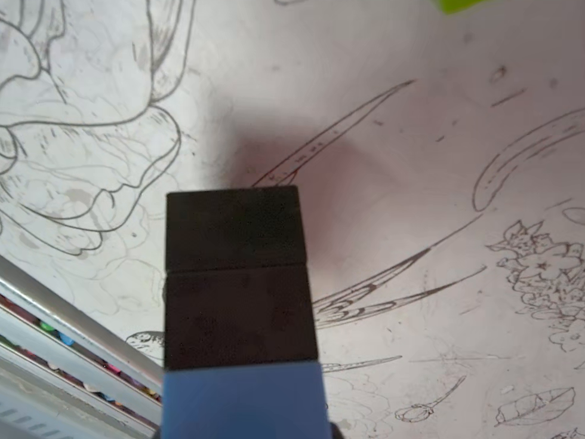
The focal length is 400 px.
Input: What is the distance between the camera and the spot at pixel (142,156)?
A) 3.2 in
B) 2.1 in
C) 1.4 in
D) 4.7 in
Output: D
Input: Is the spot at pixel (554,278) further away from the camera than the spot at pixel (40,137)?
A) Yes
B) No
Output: A
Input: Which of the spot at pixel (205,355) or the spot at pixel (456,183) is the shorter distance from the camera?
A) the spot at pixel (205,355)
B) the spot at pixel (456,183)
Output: A
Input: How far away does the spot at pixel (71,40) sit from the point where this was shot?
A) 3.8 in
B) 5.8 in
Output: A
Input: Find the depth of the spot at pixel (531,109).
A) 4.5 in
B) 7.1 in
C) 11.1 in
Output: A
